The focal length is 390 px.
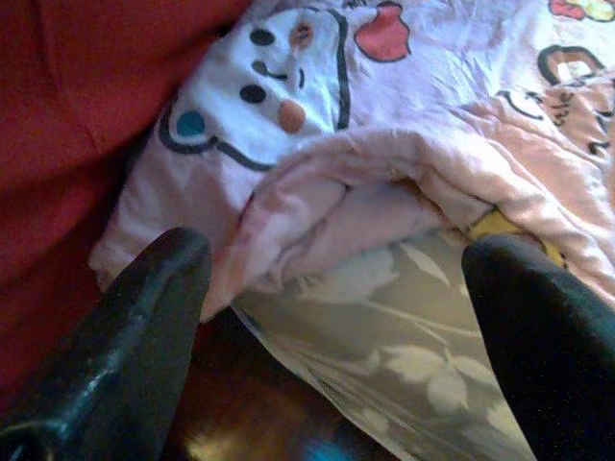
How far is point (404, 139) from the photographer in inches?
10.10

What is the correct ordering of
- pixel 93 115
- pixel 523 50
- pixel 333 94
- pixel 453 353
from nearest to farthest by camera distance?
pixel 93 115
pixel 453 353
pixel 333 94
pixel 523 50

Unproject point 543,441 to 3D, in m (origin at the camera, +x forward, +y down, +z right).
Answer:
(0.070, 0.039, 0.042)

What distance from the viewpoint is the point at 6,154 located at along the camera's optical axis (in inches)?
7.99

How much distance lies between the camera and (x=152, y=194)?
0.330 meters

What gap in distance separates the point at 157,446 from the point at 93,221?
1.109 feet

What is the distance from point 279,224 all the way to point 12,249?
0.188 m

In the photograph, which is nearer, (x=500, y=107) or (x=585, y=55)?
(x=500, y=107)

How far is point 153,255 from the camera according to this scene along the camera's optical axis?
0.268 feet

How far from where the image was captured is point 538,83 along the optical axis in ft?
1.353

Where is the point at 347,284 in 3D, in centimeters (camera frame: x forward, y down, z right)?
(31.3, 4.8, 2.9)

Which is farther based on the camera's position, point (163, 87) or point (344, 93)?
point (344, 93)

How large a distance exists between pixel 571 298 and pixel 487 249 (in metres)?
0.027

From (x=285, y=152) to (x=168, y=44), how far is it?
119 millimetres

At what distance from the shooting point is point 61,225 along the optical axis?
0.315m

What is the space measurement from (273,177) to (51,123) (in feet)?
0.436

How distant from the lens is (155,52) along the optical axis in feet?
0.924

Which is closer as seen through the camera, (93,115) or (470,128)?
(93,115)

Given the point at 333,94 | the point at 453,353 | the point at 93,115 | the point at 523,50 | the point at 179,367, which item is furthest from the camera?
the point at 523,50

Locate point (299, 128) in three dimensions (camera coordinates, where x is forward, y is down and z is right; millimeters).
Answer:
(343, -84, -11)

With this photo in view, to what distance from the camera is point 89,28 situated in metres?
0.203

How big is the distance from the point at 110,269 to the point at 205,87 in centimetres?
17.7

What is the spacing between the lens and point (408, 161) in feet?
0.880
